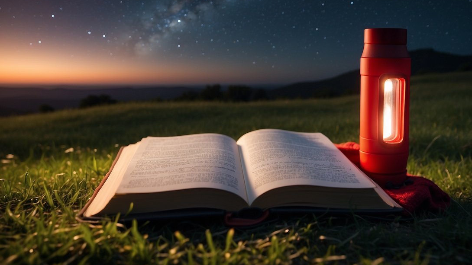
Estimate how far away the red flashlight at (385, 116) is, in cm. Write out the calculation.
Edges: (386, 28), (384, 185)
Physical size ~ 21.4 cm
Size in pixels = sqrt((386 - 384)**2 + (185 - 28)**2) = 157 px
Focal length ~ 380 px
Depth = focal length * physical size / size in pixels = 380 * 21.4 / 157 = 51.8 cm
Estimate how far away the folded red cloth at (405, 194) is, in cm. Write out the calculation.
Edges: (335, 144), (450, 202)
Physical size ~ 16.4 cm
Size in pixels = sqrt((450 - 335)**2 + (202 - 144)**2) = 129 px
Depth = focal length * physical size / size in pixels = 380 * 16.4 / 129 = 48.3 cm
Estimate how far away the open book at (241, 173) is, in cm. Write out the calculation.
Edges: (81, 213), (400, 205)
Physical size ~ 37.0 cm
Size in pixels = sqrt((400 - 81)**2 + (213 - 205)**2) = 319 px
Depth = focal length * physical size / size in pixels = 380 * 37.0 / 319 = 44.1 cm
